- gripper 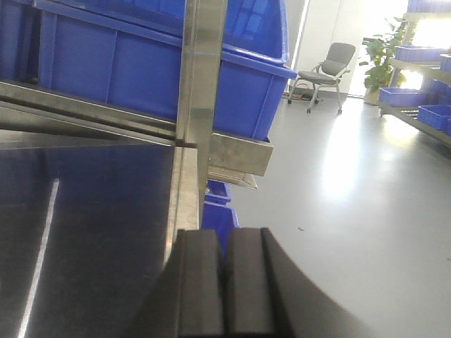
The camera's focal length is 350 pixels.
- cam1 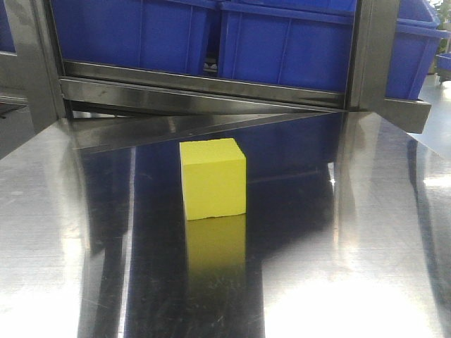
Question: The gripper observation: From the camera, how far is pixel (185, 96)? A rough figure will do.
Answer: approx. 579 mm

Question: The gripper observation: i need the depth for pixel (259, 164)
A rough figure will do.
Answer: approx. 674 mm

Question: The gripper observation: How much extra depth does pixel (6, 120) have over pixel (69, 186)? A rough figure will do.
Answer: approx. 149 mm

